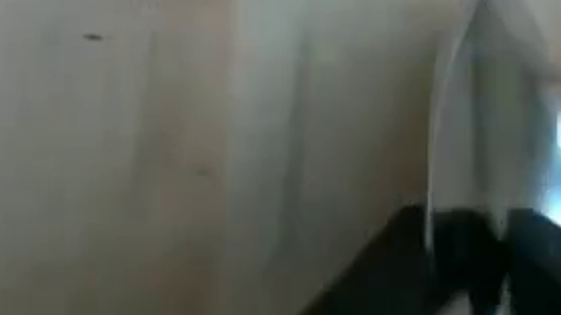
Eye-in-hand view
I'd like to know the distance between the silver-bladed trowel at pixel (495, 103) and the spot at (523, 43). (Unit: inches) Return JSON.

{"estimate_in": 0.7}

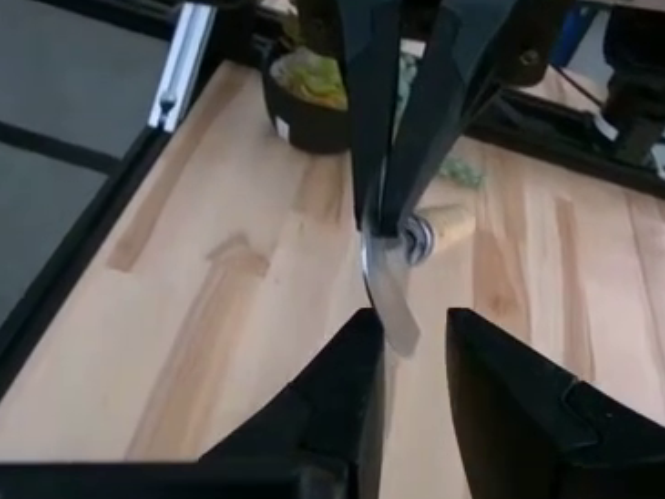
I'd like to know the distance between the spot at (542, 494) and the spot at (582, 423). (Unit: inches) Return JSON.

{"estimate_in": 0.4}

